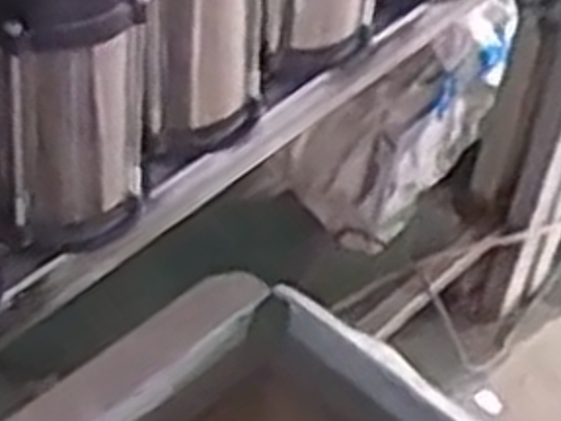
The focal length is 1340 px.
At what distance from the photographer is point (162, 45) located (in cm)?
100.0

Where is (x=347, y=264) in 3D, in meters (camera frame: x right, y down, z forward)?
(0.101, 0.082, 2.114)

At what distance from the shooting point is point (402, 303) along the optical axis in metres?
1.837

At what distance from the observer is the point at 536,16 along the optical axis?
1.659m

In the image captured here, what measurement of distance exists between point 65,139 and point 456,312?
1242 mm

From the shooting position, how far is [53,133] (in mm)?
923

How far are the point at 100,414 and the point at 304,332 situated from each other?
17.1cm

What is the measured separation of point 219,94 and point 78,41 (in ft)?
0.662

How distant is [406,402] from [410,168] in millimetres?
963

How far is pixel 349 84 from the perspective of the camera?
1202 millimetres

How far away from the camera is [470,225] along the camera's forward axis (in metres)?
1.930

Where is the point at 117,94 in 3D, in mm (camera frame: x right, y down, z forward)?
(-113, -81, 925)

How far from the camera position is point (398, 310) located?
1.836 m

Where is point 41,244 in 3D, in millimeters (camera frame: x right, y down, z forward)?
(-175, 26, 976)

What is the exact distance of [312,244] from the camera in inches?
83.38

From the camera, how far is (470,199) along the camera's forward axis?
75.97 inches
